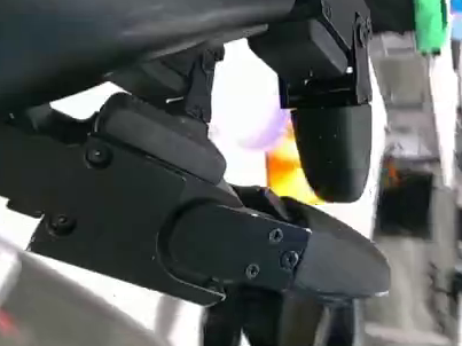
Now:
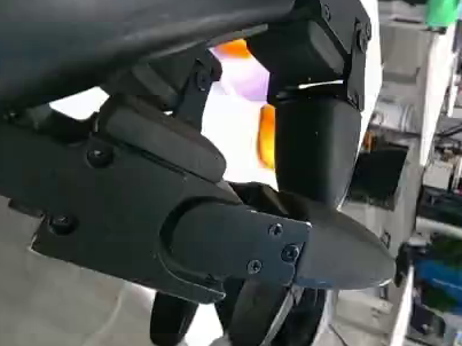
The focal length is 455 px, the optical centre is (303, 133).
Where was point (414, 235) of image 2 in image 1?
[459, 261]
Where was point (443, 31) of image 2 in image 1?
[437, 53]
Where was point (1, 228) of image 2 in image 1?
[45, 321]
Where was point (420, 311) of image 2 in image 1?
out of view
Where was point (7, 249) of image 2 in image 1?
[53, 341]
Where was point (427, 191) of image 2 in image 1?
out of view
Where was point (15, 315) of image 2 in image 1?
out of view
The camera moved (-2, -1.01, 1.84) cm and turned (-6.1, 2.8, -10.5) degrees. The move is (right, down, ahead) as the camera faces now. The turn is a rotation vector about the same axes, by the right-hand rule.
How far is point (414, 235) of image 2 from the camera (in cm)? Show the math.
Match in image 1: (459, 261)
Lens distortion: small
Without the rotation = (459, 261) rotated by (6.1, -2.8, 10.5) degrees = (410, 232)
Parallax in x = 410 − 414 = -4 px, too small to triangulate
Depth ≈ 533.2 cm
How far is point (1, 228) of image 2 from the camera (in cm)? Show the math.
Match in image 1: (45, 321)
Lens distortion: small
Without the rotation = (45, 321) rotated by (6.1, -2.8, 10.5) degrees = (-2, 220)
Parallax in y = 220 − 228 = -8 px, too small to triangulate
Depth ≈ 101.7 cm
